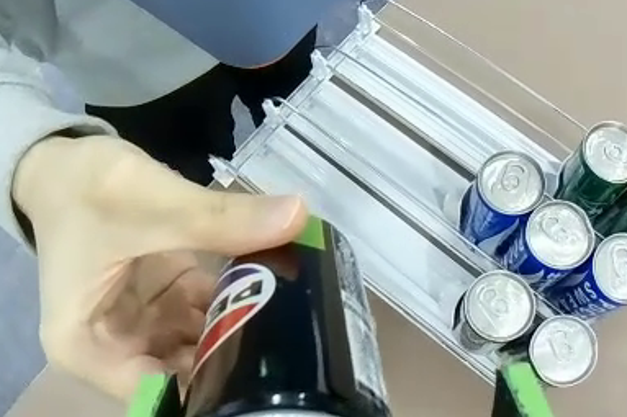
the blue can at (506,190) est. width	1.9 inches
